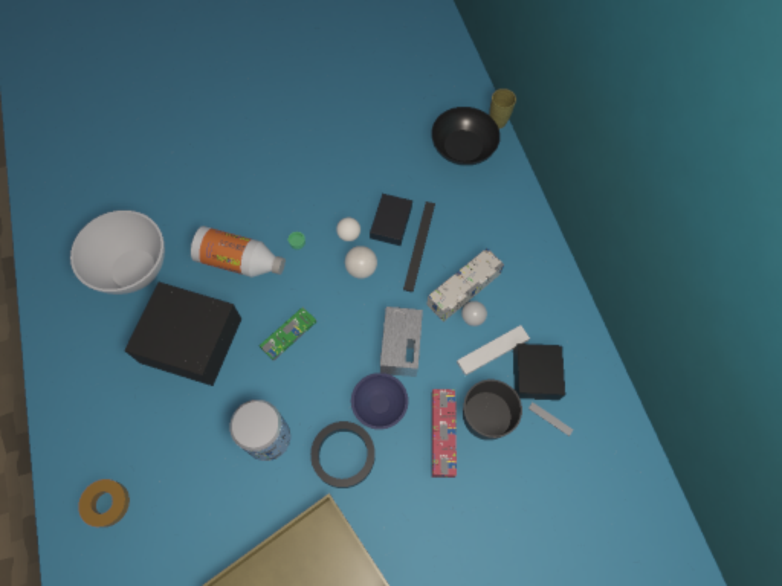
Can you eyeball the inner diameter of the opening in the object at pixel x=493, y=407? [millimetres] 85
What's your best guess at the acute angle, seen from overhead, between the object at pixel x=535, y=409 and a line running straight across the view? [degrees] 36
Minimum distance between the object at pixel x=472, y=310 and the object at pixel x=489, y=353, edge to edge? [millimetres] 34
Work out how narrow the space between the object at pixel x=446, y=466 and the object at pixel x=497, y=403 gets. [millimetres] 12
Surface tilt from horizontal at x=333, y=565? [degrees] 0
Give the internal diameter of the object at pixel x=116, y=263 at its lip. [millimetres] 143
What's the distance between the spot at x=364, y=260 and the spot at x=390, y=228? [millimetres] 95
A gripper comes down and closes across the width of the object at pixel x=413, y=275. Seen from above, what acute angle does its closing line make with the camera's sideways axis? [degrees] 12
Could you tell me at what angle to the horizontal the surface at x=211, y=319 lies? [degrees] 0
